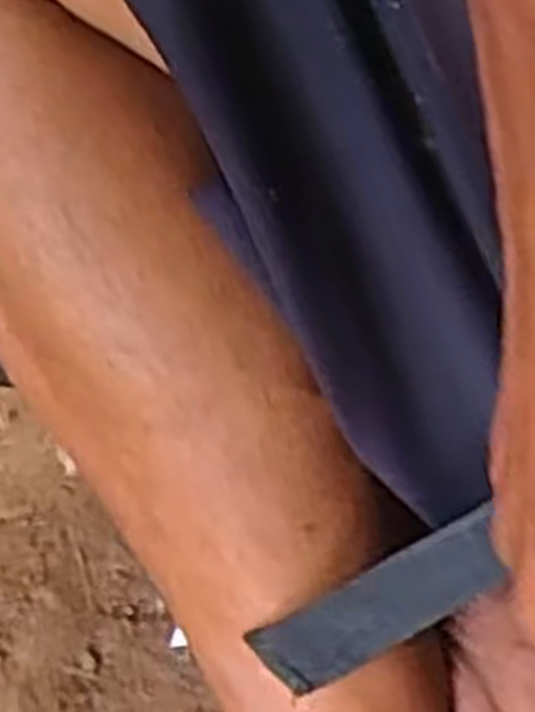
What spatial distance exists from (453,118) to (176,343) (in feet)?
0.308

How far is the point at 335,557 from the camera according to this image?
35.5 cm

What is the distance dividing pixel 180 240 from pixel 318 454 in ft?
0.241

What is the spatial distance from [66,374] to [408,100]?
0.118 metres

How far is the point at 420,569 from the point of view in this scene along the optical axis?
13.12 inches

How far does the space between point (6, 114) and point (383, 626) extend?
0.170 metres

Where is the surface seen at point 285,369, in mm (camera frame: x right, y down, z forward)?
(5, 3, 336)

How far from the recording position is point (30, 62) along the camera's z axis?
308mm

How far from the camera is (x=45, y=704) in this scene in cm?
46.4

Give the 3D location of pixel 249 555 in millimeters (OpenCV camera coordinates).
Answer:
(-5, 56, 351)

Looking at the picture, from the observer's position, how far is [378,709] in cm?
37.4

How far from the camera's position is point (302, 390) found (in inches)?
13.36

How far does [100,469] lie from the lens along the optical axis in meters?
0.354

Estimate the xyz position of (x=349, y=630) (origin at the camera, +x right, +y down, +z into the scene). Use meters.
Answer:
(0.022, 0.074, 0.344)

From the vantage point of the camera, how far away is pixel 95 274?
0.319 meters

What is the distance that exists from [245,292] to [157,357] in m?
0.029

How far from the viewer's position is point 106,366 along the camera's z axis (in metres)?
0.328
